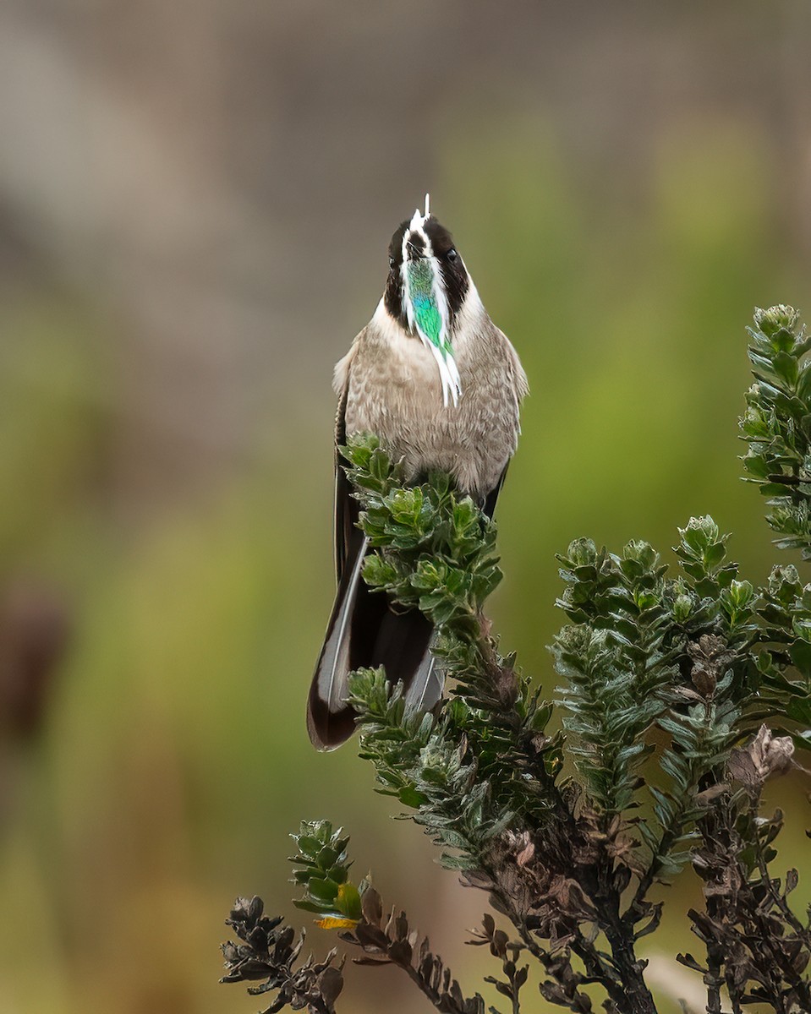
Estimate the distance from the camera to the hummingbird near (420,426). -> About 10.7in
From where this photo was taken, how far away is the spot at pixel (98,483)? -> About 14.4in
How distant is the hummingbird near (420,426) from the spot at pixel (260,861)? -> About 4.5in
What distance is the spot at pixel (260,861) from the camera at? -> About 13.0in
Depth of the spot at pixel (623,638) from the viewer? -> About 7.2in
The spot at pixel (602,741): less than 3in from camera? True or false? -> False
